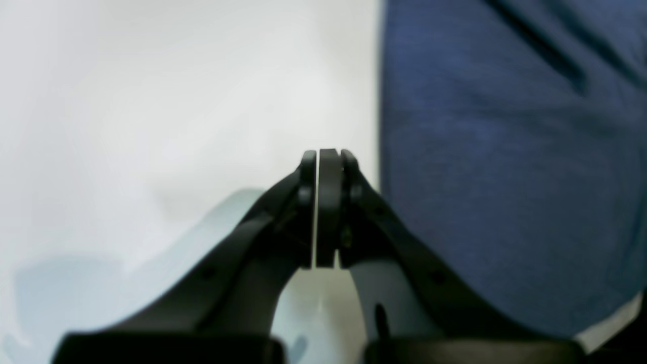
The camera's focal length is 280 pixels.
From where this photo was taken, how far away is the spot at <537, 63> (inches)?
9.9
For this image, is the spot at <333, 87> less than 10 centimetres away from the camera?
no
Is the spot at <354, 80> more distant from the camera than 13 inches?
no
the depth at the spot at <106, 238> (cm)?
14.9
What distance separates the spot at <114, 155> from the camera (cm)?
15.2
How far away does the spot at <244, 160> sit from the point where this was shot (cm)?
17.3
